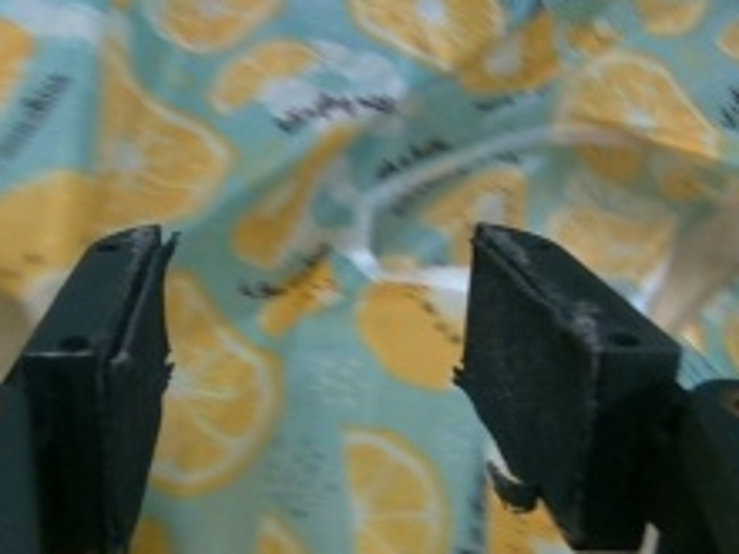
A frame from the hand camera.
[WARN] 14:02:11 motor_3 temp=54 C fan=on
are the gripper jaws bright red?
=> no, they're black
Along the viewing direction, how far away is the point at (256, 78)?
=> 198 mm
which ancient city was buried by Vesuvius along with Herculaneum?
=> Pompeii
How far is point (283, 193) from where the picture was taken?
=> 187 mm
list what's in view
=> two gripper jaws, citrus-patterned material, a pale curved strip
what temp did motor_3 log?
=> motor_3 logged 54 C.
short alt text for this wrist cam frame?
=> Open gripper over citrus-print fabric
